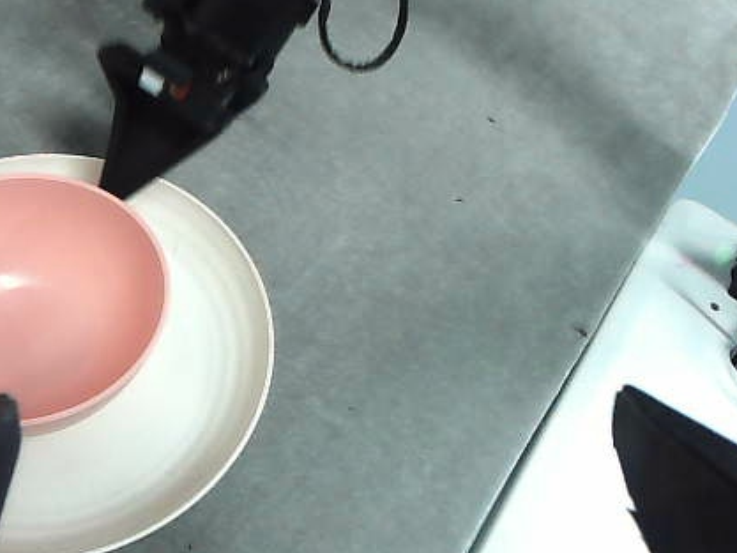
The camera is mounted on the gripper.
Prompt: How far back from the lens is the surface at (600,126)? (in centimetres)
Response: The surface at (600,126) sits 58.3 centimetres from the camera.

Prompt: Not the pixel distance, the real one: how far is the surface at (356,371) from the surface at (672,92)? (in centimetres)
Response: The segment joining the surface at (356,371) and the surface at (672,92) has a length of 37.0 centimetres.

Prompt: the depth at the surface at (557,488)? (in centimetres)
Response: The camera sees the surface at (557,488) at a depth of 42.4 centimetres.

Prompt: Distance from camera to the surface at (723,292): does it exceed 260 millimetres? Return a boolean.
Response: True

